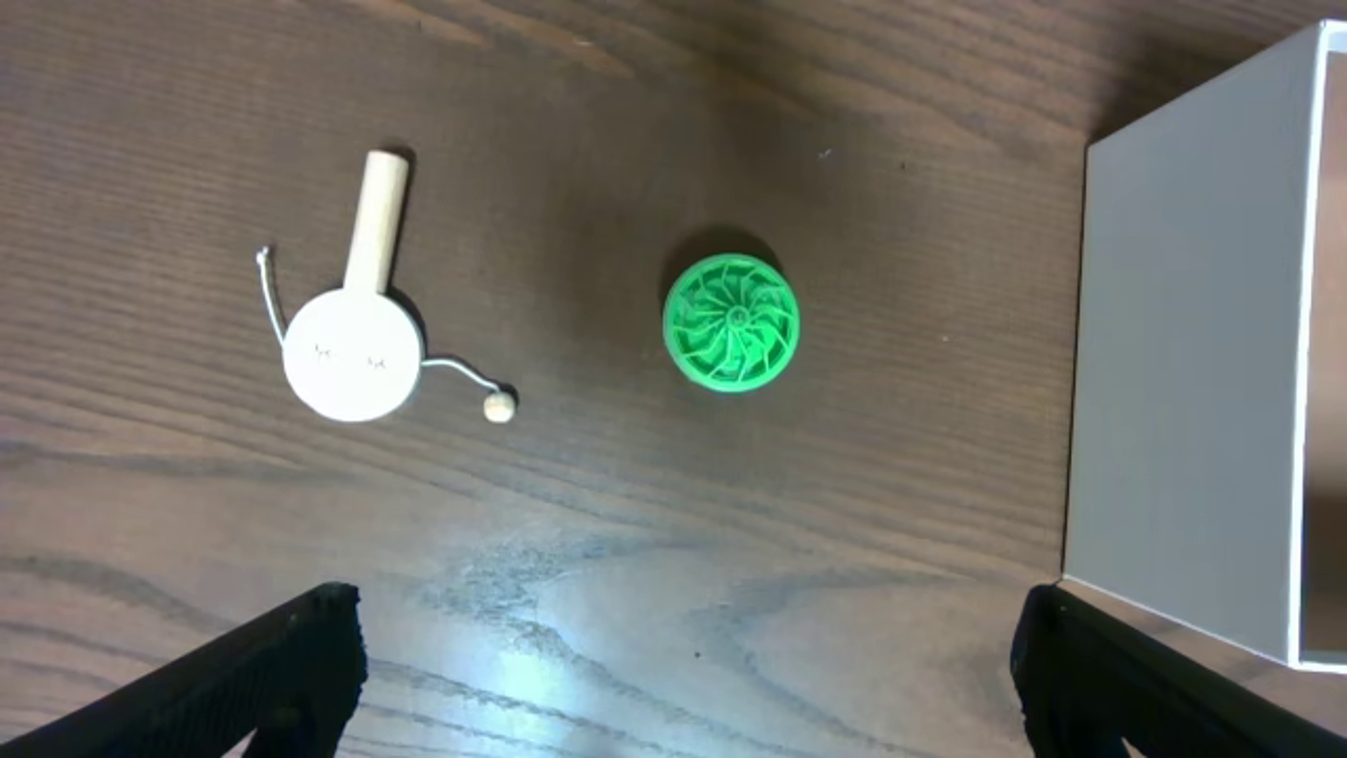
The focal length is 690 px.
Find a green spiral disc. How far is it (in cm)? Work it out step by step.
Pixel: (733, 323)
Edges: (731, 253), (731, 392)
Apparent size = 392 − 253 = 139 px
Actual size ≈ 5.2 cm
Depth = focal length × actual size / apparent size = 690 × 5.2 / 139 = 25.8 cm
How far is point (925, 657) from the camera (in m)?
0.28
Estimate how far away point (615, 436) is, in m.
0.28
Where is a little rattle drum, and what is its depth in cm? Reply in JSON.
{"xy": [352, 350], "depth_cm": 25.8}
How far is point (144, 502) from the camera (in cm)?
26.0
